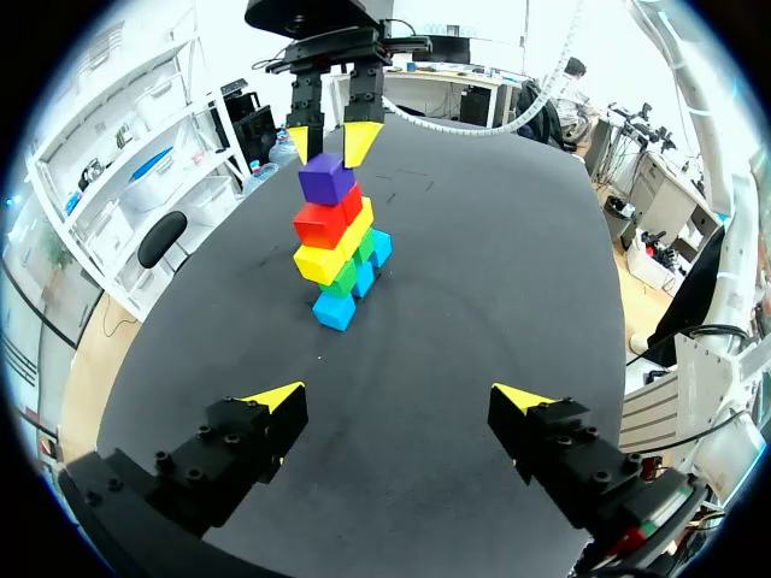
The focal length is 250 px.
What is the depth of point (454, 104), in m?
2.397
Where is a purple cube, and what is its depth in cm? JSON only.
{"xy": [328, 181], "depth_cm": 16.3}
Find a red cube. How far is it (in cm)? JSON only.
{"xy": [319, 223], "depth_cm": 18.0}
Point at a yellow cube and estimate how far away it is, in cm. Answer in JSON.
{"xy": [319, 265], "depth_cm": 19.6}
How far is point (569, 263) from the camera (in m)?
0.299
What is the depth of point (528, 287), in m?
0.278
